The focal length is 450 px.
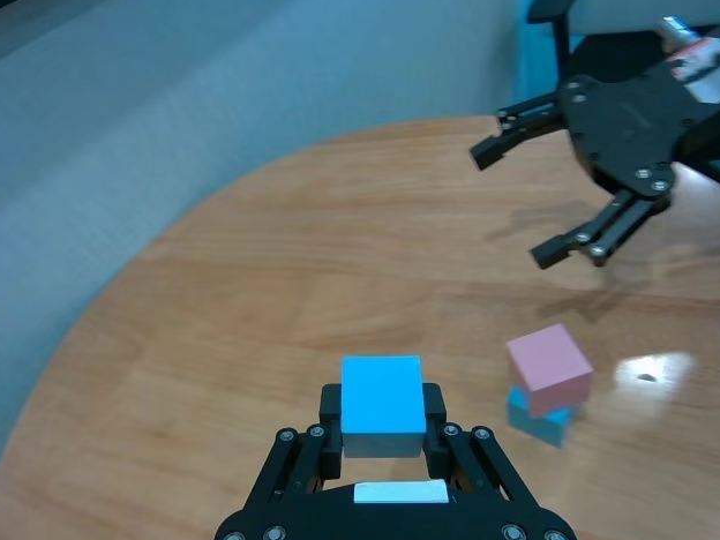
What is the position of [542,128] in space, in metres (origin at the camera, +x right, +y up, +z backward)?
(0.112, 0.087, -0.280)

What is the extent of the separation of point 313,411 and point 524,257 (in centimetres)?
19.2

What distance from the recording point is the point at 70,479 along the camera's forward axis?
1.059 feet

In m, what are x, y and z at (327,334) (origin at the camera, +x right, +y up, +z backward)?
(-0.025, -0.049, -0.347)

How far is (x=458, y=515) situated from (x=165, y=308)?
1.245 feet

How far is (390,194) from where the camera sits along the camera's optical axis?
442 mm

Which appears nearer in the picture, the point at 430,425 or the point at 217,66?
the point at 430,425

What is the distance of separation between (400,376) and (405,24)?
0.779 m

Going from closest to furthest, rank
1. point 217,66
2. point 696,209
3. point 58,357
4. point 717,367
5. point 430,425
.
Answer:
1. point 430,425
2. point 717,367
3. point 696,209
4. point 58,357
5. point 217,66

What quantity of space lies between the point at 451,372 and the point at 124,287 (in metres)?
0.352

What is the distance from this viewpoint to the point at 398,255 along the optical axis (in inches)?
15.04

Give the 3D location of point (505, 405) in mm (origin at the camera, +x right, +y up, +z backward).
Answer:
(88, -82, -271)

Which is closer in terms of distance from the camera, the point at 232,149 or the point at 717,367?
the point at 717,367

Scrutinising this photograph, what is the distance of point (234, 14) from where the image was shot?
524mm

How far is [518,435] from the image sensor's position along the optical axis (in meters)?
0.258

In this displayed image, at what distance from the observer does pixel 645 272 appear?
0.306 m

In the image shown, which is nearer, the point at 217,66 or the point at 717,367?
the point at 717,367

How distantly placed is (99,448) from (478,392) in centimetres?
28.2

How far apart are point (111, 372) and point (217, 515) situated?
18.0cm

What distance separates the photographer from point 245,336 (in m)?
0.371

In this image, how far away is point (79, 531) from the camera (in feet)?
0.961

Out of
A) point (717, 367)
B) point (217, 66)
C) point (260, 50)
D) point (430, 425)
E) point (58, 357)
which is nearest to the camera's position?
point (430, 425)

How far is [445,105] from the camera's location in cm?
97.2
